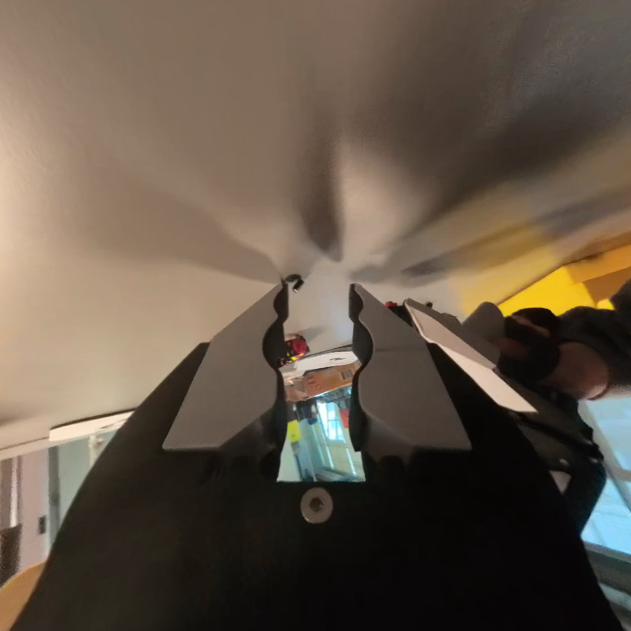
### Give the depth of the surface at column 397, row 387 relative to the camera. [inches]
3.1 inches

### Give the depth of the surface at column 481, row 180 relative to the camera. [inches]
4.5 inches

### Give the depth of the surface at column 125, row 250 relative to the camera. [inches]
3.8 inches

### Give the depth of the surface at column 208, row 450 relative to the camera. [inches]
2.5 inches

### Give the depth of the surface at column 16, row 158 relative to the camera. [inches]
2.4 inches

